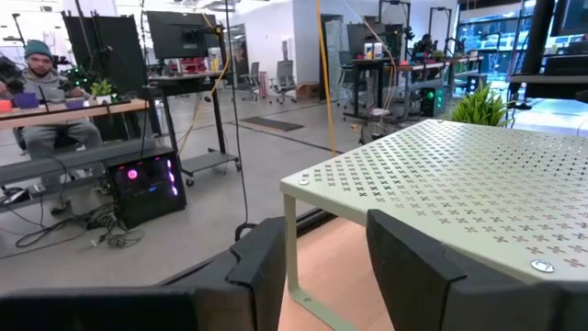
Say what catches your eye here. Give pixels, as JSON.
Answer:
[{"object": "person", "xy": [45, 92]}, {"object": "pale green mesh rack", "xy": [441, 184]}]

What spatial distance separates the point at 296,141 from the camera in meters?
3.319

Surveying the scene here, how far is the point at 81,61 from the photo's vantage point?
1829 millimetres

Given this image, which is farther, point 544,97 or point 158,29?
point 158,29

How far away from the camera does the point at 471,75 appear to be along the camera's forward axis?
3.953m

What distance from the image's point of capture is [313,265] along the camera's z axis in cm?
37.3

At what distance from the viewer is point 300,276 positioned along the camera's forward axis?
1.178 ft

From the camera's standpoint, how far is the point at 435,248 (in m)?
0.073

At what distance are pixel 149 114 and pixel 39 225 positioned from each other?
1.053 m

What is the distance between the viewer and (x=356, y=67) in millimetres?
3464

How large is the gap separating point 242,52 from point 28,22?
9.297 feet

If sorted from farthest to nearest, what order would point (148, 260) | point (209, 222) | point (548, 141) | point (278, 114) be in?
point (278, 114), point (209, 222), point (148, 260), point (548, 141)

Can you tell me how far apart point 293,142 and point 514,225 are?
3090 millimetres

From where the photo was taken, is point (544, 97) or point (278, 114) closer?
point (544, 97)

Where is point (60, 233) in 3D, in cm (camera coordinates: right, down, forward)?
(-153.9, 42.6, 191.6)

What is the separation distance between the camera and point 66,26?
1763 mm

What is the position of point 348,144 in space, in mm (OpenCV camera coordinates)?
(538, -244, 3071)

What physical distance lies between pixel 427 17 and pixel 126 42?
12.517 feet
